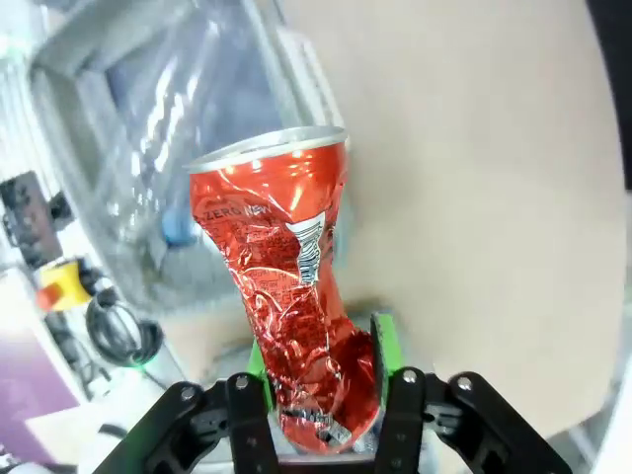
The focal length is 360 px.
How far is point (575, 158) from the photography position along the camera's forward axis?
305 mm

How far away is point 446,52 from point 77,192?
36.6 cm

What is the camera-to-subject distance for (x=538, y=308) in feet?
1.190

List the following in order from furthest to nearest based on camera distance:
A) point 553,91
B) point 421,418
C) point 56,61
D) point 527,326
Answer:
point 527,326, point 553,91, point 56,61, point 421,418

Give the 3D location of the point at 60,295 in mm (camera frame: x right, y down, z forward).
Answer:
(-431, 86, 491)

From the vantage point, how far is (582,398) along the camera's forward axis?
0.406 metres

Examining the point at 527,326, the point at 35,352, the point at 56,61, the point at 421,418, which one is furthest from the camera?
the point at 35,352

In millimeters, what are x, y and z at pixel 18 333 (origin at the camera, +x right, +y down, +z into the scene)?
(-608, 181, 528)

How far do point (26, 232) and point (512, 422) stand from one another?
60.5 centimetres

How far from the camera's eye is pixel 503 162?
31.5 centimetres

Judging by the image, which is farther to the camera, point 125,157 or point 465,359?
point 465,359

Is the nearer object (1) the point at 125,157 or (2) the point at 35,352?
(1) the point at 125,157

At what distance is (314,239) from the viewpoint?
0.101 metres

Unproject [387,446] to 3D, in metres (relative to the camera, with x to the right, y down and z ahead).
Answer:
(0.017, 0.049, 0.077)

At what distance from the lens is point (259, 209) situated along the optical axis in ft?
0.317

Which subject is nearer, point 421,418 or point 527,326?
point 421,418

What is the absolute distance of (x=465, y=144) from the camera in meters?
0.314

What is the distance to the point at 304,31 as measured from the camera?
29.0 cm

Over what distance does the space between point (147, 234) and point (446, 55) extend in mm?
342

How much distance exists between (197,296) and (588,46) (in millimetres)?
484

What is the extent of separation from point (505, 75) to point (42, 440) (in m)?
1.114

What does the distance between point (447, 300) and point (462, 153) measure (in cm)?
15.6

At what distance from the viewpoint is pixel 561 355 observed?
382 millimetres
